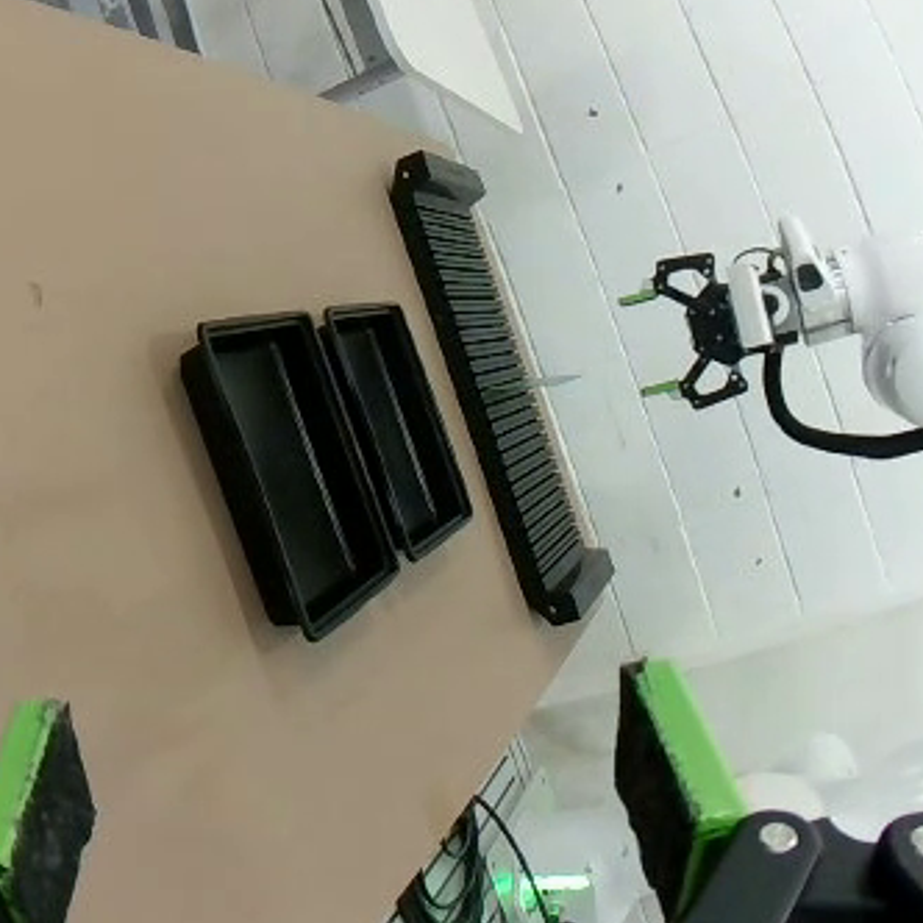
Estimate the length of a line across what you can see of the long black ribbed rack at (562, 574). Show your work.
True size ≈ 47.9 cm
Edge pixels: (423, 154), (580, 615)
Size in the image = √((580 − 423)² + (615 − 154)²) = 487 px
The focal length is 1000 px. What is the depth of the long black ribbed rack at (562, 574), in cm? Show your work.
Depth = focal length × true size ÷ size in the image = 1000 × 47.9 ÷ 487 = 98.4 cm
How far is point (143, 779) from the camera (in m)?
0.43
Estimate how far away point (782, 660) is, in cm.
200.4
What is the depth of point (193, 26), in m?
2.57
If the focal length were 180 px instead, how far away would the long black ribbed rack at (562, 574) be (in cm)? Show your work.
Depth = focal length × true size ÷ size in the image = 180 × 47.9 ÷ 487 = 17.7 cm
